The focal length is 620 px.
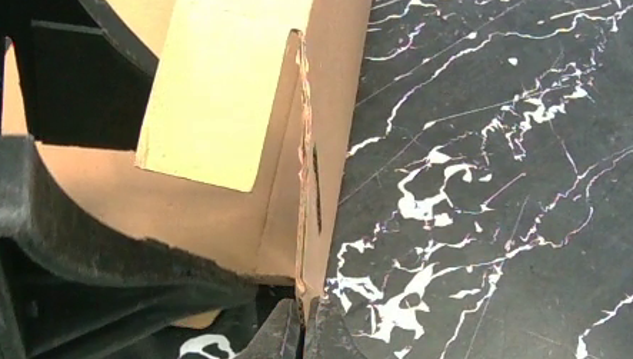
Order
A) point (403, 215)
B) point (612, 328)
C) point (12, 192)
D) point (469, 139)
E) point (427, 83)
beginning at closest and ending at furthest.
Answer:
point (12, 192), point (612, 328), point (403, 215), point (469, 139), point (427, 83)

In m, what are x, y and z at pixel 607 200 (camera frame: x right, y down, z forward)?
(0.129, 0.009, 0.269)

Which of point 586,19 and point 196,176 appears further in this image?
point 586,19

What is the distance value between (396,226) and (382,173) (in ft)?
0.09

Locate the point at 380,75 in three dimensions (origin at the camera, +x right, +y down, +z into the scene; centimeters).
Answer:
(3.3, -5.2, 32.1)

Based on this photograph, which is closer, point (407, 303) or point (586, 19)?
point (407, 303)

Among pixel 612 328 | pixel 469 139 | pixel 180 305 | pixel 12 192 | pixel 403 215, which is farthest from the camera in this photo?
pixel 469 139

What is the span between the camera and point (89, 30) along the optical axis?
195mm

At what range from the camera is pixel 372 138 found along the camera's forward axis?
298 mm

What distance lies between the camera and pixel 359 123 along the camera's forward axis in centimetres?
30.3

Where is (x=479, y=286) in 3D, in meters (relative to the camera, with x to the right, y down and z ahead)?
(0.067, 0.044, 0.249)

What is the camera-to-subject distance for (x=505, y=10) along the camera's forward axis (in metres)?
0.34

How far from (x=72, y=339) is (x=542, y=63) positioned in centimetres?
25.4

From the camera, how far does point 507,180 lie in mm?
278

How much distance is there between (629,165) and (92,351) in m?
0.24

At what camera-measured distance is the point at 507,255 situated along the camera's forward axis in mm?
257

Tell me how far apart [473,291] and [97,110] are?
159 mm

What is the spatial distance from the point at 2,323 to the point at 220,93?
0.256 feet

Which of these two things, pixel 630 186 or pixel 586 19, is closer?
pixel 630 186

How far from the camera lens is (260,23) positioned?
0.479 feet

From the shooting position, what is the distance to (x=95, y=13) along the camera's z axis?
194mm

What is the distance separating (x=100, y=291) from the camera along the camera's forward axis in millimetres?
181

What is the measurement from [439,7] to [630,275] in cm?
17.7
